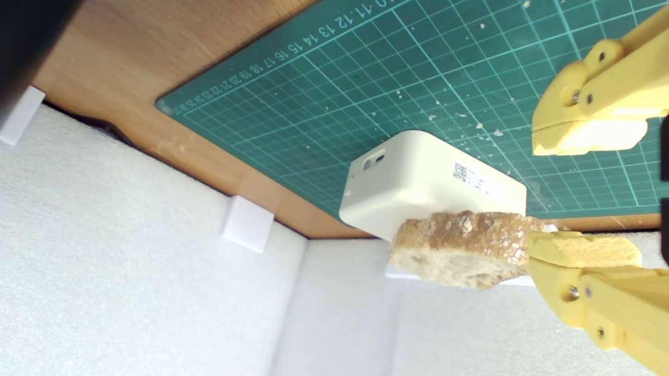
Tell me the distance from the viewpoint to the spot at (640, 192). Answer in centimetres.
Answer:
32.0 centimetres
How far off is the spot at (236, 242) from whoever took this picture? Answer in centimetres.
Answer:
59.3 centimetres
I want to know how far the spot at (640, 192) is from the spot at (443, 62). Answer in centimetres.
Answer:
21.5 centimetres
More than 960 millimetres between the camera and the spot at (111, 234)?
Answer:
no
